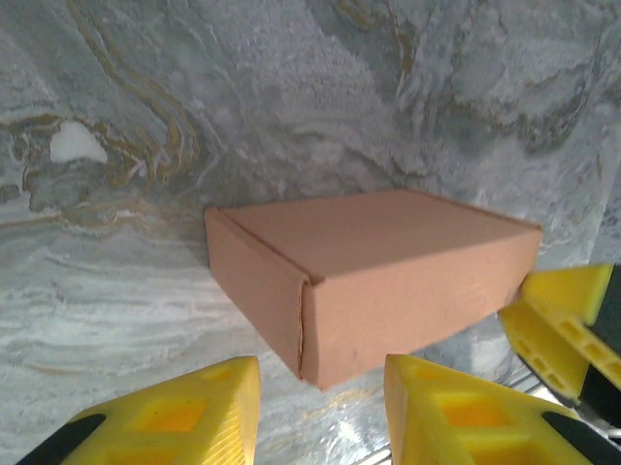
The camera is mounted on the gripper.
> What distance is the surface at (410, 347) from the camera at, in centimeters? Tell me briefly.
The camera sees the surface at (410, 347) at a depth of 15.9 centimeters.
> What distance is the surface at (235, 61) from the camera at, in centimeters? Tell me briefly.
The camera sees the surface at (235, 61) at a depth of 19.1 centimeters.
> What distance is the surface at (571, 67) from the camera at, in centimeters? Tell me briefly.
The camera sees the surface at (571, 67) at a depth of 35.4 centimeters.
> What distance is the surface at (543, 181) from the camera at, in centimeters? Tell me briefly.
The camera sees the surface at (543, 181) at a depth of 38.8 centimeters.
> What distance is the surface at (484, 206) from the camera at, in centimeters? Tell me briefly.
The camera sees the surface at (484, 206) at a depth of 34.5 centimeters.
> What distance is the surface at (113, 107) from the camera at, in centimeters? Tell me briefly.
The camera sees the surface at (113, 107) at a depth of 16.8 centimeters.
